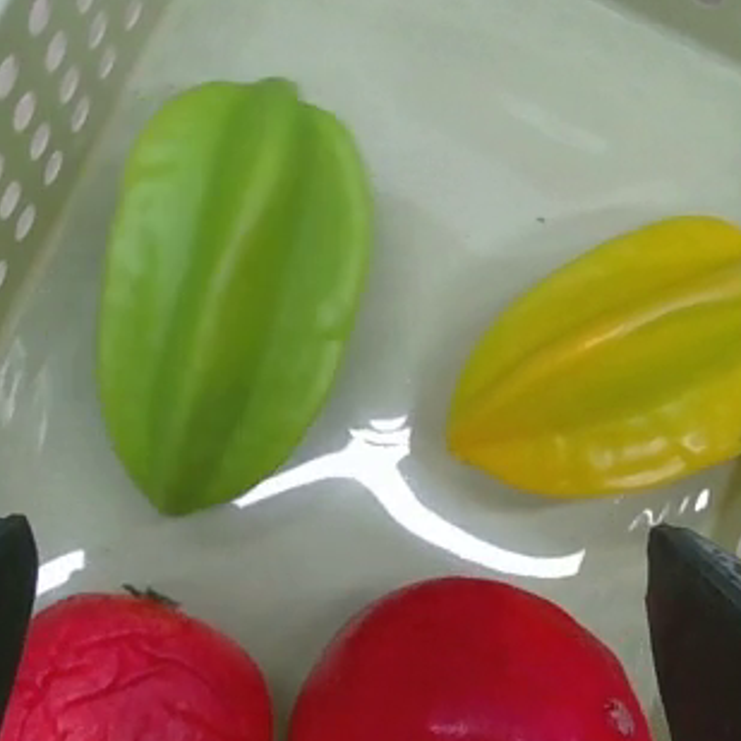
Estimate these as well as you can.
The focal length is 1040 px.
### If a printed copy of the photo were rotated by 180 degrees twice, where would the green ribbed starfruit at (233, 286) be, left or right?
left

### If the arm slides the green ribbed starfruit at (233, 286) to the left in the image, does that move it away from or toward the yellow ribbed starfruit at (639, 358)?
away from

